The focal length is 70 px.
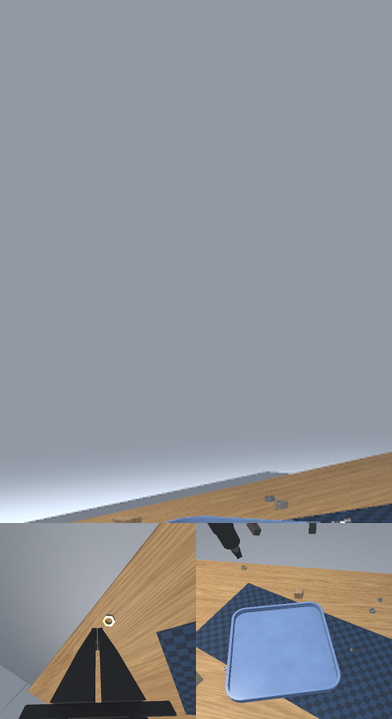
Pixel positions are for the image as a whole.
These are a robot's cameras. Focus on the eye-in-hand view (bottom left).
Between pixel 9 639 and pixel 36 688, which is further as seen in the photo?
pixel 9 639

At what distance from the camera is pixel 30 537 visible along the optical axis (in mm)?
847

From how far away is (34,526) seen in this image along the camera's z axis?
797 mm

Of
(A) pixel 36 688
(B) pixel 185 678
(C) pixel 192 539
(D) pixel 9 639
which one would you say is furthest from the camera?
(D) pixel 9 639

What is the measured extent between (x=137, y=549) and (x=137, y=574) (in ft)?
2.923

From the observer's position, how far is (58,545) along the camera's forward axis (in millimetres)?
819

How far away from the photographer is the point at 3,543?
94.1 centimetres

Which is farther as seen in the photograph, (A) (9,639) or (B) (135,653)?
(A) (9,639)

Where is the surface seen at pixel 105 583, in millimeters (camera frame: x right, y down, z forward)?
(83, -430, 863)

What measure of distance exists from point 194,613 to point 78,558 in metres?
1.050

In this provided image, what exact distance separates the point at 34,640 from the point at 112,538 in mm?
2127

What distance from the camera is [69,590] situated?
991 millimetres

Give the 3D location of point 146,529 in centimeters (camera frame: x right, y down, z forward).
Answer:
(40.4, -77.2, 62.8)

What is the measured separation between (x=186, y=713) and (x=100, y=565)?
1.051 metres

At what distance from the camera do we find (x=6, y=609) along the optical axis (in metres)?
1.421

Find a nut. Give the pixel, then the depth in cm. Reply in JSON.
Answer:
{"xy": [109, 623], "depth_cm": 13.8}

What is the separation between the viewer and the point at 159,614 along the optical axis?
0.384 feet

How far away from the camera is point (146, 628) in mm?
131
